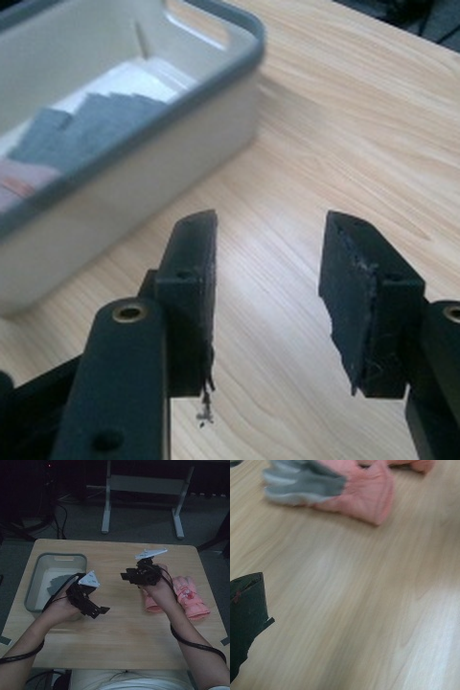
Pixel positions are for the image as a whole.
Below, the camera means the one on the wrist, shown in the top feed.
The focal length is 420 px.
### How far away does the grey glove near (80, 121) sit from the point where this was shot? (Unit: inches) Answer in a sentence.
The camera is 13.4in from the grey glove near (80, 121).

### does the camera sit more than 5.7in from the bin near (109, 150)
Yep

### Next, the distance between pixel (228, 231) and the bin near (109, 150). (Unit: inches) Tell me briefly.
Around 4.1in, point to point.

